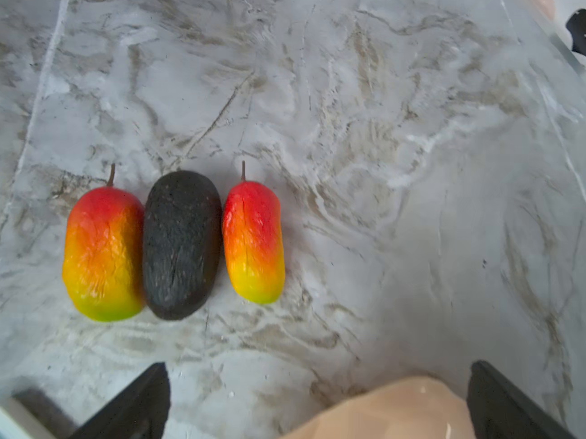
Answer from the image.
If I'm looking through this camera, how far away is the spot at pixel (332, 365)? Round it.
approx. 0.23m
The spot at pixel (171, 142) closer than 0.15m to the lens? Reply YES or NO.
NO
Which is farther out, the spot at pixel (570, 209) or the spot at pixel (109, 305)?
the spot at pixel (570, 209)
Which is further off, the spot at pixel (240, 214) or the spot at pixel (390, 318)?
the spot at pixel (390, 318)
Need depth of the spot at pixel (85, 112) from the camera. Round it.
approx. 0.25m
